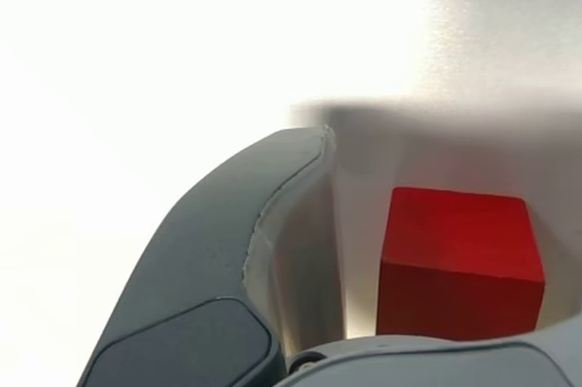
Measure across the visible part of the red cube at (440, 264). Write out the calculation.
Physical size ≈ 3.8 cm
Edge pixels: (381, 259), (542, 273)
Apparent size = √((542 − 381)² + (273 − 259)²) = 162 px
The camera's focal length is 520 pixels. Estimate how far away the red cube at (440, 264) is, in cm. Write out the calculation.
Depth = focal length × physical size ÷ apparent size = 520 × 3.8 ÷ 162 = 12.2 cm
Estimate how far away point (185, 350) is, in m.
0.07
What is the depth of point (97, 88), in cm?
16.7
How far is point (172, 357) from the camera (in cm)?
6.8
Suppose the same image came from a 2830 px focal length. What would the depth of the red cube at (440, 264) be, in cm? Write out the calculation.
Depth = focal length × physical size ÷ apparent size = 2830 × 3.8 ÷ 162 = 66.4 cm
